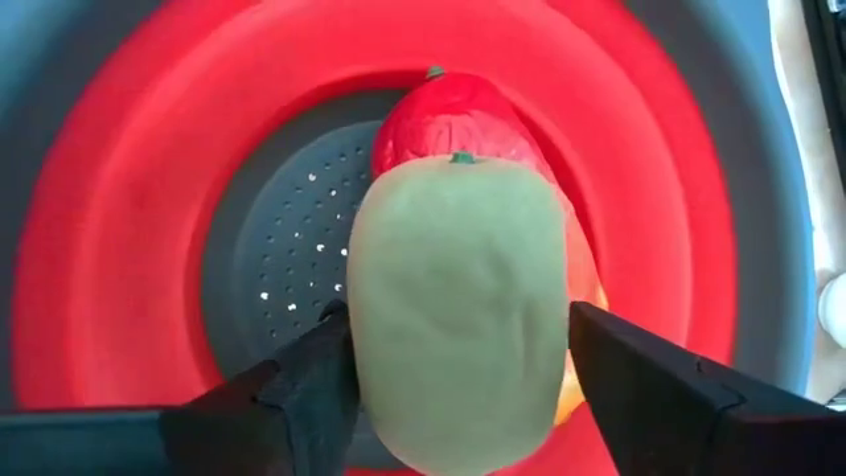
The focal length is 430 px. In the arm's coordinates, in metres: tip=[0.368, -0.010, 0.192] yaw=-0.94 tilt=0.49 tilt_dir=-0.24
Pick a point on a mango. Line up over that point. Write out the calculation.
Mango: at (455, 113)
Spot straight below the gripper: (465, 316)
Offset right in the image ≈ 0.004 m
Offset up in the image ≈ 0.055 m
Image right, in the arm's axes = (cos(yaw), sin(yaw)) = (cos(-0.94), sin(-0.94)) = (0.590, -0.808)
Image up, in the arm's axes = (-sin(yaw), cos(yaw)) = (0.808, 0.590)
Move = offset right * image right + offset up * image up = 0.004 * (0.590, -0.808) + 0.055 * (0.808, 0.590) = (0.047, 0.029) m
Target = tip + move = (0.368, -0.010) + (0.047, 0.029) = (0.415, 0.019) m
Length of the move = sqrt(0.047^2 + 0.029^2) = 0.055 m
Lined up already (within 0.02 m)? 0.055 >= 0.02, so no
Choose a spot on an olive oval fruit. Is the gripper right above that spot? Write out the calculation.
Olive oval fruit: at (455, 311)
Spot straight below the gripper: (465, 316)
Offset right in the image ≈ -0.013 m
Offset up in the image ≈ 0.006 m
Image right, in the arm's axes = (cos(yaw), sin(yaw)) = (cos(-0.94), sin(-0.94)) = (0.590, -0.808)
Image up, in the arm's axes = (-sin(yaw), cos(yaw)) = (0.808, 0.590)
Move = offset right * image right + offset up * image up = -0.013 * (0.590, -0.808) + 0.006 * (0.808, 0.590) = (-0.003, 0.014) m
Target = tip + move = (0.368, -0.010) + (-0.003, 0.014) = (0.365, 0.004) m
Length of the move = sqrt((-0.003)^2 + 0.014^2) = 0.014 m
Lined up (within 0.02 m)? 0.014 < 0.02, so yes
